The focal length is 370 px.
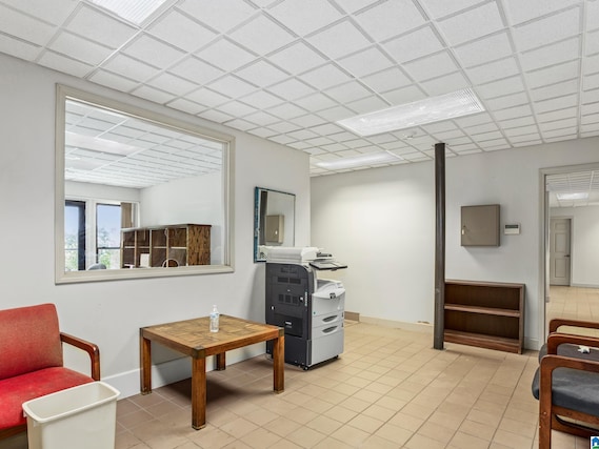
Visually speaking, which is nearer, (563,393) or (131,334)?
(563,393)

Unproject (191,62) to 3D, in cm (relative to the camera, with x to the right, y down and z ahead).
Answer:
(-80, -119, 268)

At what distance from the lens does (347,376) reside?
3778mm

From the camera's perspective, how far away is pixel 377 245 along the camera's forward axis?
6290mm

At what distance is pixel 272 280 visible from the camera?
168 inches

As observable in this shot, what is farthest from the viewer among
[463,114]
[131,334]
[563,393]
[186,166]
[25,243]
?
[186,166]

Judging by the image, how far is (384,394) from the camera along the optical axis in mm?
3350

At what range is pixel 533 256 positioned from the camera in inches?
194

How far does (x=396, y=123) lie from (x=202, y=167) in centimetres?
240

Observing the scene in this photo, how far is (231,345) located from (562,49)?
3.19 meters

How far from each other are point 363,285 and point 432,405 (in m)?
3.28

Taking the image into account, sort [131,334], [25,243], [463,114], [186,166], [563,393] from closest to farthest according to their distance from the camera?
[563,393]
[25,243]
[131,334]
[463,114]
[186,166]

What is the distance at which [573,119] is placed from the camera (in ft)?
12.8

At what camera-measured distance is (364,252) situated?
6424mm

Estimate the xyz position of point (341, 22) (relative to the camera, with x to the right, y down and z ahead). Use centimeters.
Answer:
(25, -121, 222)

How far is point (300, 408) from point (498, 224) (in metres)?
3.75

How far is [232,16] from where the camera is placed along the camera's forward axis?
2.15m

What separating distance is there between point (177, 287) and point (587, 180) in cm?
722

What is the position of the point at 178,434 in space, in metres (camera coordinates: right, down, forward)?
(-0.86, 1.50, 2.58)

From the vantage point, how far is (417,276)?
230 inches

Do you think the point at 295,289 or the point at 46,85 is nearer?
the point at 46,85

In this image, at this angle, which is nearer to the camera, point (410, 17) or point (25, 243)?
point (410, 17)

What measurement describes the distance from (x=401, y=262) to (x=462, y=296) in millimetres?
1020
